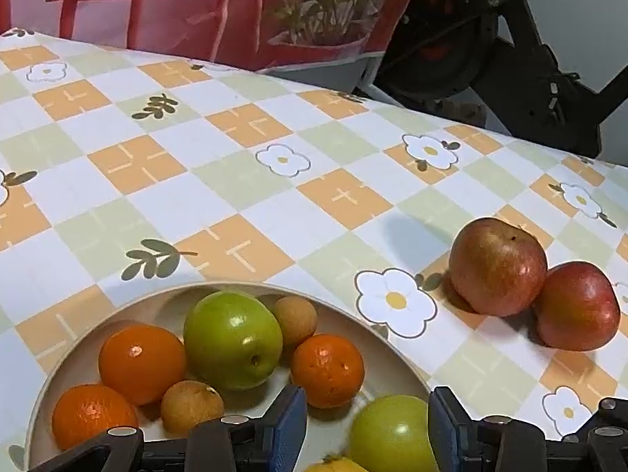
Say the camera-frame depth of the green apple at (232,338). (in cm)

~22.1 centimeters

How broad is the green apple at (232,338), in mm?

~46 millimeters

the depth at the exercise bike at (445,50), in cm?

~134.6 centimeters

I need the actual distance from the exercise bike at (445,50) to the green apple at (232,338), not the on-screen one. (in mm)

~1340 millimeters

